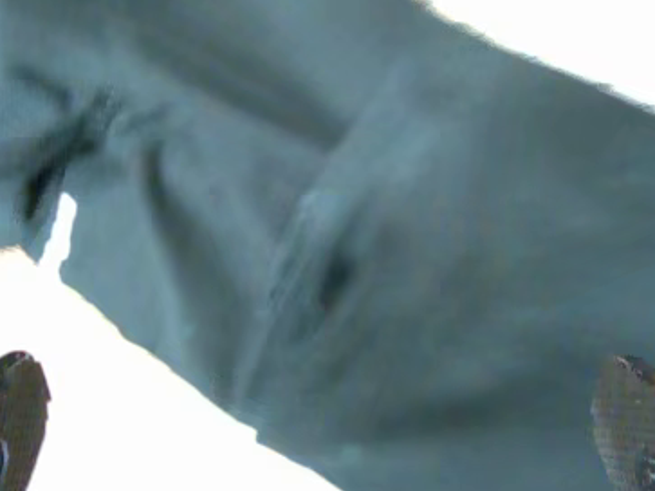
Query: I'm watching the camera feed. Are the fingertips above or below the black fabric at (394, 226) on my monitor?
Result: below
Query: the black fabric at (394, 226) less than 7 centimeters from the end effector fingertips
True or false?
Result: false
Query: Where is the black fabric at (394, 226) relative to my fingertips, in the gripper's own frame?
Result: 2.4 centimeters to the right / 2.7 centimeters down / 9.9 centimeters forward
